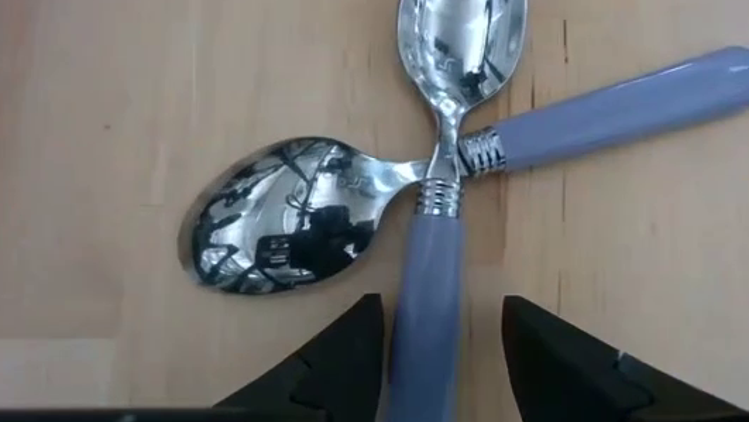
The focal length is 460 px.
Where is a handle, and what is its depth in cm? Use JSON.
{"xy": [698, 91], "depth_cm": 12.3}
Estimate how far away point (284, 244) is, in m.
0.106
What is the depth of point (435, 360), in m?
0.101
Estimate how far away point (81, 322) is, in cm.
10.6
